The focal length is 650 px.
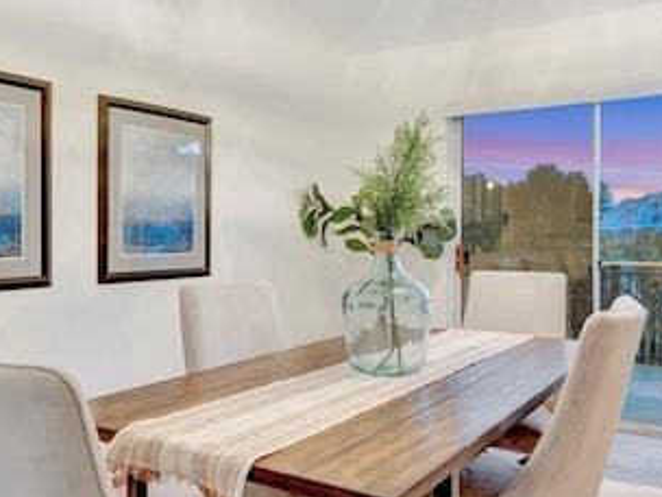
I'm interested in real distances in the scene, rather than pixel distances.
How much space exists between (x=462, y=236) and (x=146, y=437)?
334 centimetres

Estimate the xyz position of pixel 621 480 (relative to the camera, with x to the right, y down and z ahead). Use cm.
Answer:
(137, 108, 316)

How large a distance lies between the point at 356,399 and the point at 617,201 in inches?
113

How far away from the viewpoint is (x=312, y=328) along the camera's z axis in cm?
442

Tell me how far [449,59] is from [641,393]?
2.42 metres

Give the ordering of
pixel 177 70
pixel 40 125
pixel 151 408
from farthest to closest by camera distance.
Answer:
pixel 177 70 → pixel 40 125 → pixel 151 408

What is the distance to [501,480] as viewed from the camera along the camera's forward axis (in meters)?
1.84

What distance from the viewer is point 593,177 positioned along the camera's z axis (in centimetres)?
391

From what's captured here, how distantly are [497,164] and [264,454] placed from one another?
3483 millimetres

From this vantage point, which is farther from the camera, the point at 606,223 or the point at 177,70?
the point at 606,223

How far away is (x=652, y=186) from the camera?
3.82 metres

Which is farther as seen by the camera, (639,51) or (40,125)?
(639,51)

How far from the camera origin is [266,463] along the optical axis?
4.02ft

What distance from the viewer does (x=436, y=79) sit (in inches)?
171

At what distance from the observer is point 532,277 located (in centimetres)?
295

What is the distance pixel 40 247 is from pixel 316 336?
7.19 ft

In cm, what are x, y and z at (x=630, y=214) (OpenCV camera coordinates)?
(178, -21, 388)

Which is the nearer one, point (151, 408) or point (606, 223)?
point (151, 408)

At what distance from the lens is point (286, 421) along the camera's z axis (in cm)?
147

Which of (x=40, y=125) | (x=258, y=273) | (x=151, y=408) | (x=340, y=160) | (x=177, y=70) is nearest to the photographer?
(x=151, y=408)

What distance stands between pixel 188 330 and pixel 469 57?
9.31 ft

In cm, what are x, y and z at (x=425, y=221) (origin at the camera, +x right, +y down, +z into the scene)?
(27, -8, 184)

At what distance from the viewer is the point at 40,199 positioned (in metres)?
2.69
